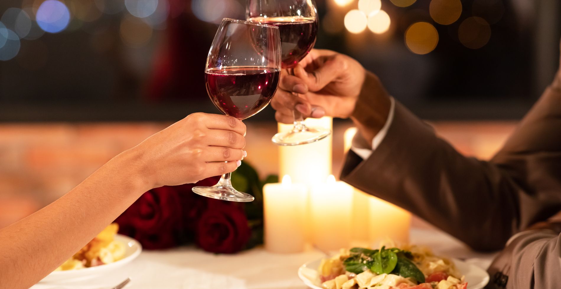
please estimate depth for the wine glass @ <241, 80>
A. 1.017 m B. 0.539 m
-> A
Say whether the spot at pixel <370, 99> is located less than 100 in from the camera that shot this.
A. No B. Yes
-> B
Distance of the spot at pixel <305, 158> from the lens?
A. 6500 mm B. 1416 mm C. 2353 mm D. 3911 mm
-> B
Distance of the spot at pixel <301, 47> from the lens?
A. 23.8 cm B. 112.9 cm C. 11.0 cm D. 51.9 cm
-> B
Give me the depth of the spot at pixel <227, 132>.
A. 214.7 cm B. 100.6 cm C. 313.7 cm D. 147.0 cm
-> B
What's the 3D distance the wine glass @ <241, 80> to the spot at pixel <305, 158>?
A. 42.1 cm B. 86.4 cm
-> A
